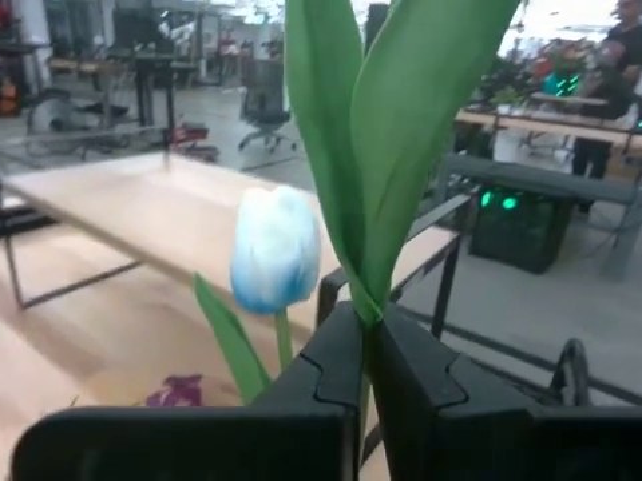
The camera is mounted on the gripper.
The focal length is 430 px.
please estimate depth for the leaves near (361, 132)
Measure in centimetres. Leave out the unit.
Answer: 9.1
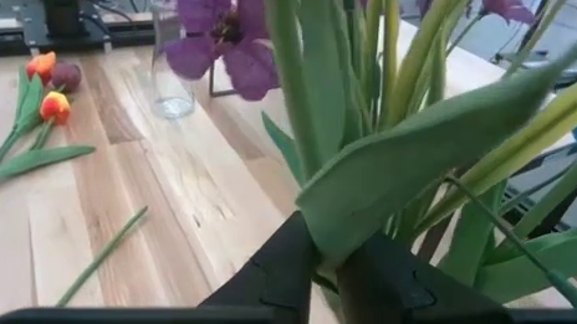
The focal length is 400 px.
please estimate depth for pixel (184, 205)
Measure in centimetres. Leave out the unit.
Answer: 40.4
